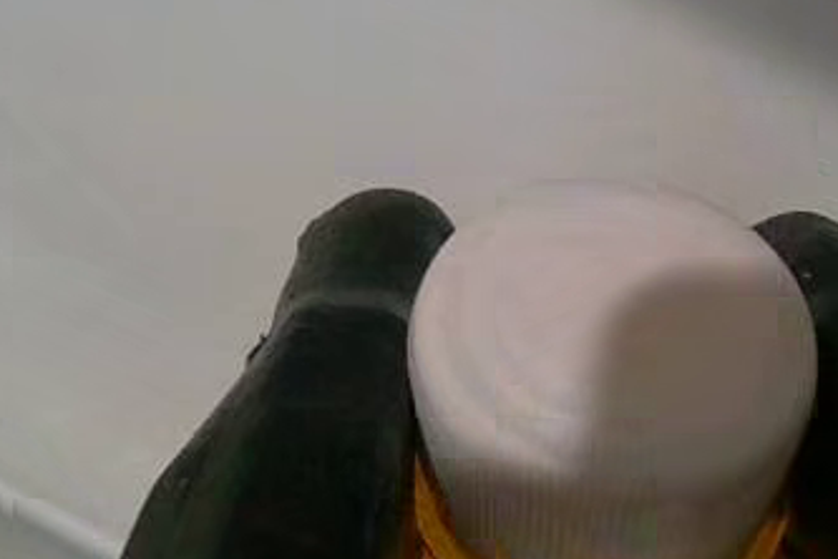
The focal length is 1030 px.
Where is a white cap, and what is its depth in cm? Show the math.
Position in the image: (615, 341)
Opposite edges: (416, 404), (809, 404)
Apparent span = 809 - 416 = 393 px
Real span: about 2.6 cm
Distance from the camera = focal length * real span / apparent span = 1030 * 2.6 / 393 = 6.8 cm
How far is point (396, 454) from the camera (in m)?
0.064
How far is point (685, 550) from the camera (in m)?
0.068
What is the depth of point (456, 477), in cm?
6.6
